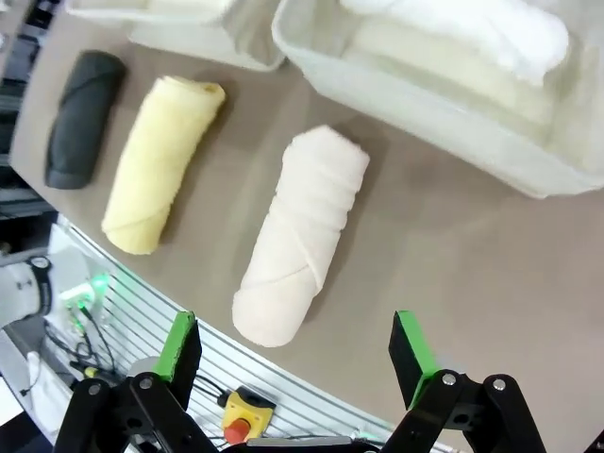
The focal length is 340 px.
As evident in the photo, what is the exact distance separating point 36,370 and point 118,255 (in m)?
0.810

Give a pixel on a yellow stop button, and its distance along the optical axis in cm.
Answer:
(240,415), 53.4 cm

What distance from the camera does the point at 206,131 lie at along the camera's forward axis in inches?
15.22

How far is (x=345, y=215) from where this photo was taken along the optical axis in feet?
1.039

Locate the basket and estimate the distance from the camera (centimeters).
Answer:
[453,112], 19.9 centimeters

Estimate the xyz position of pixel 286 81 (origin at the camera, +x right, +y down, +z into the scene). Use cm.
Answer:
(-1.8, -16.7, 35.1)

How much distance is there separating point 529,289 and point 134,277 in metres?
0.675

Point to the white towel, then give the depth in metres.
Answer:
(471, 28), 0.227 metres

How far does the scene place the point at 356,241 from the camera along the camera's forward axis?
1.145ft

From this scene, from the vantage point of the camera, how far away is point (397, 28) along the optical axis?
0.304 metres

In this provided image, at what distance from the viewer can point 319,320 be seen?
372mm

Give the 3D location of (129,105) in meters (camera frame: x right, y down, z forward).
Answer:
(-0.247, -0.183, 0.422)

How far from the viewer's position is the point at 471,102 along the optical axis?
11.56 inches

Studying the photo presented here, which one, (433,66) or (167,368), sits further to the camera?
(433,66)

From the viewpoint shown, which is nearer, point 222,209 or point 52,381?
point 222,209

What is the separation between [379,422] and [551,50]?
1.922ft

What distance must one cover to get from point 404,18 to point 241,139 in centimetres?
21.9

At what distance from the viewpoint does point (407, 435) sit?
0.073 m

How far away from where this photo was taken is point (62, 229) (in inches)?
27.71

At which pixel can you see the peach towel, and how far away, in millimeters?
(302, 232), 299 millimeters

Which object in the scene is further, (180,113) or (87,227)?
(87,227)
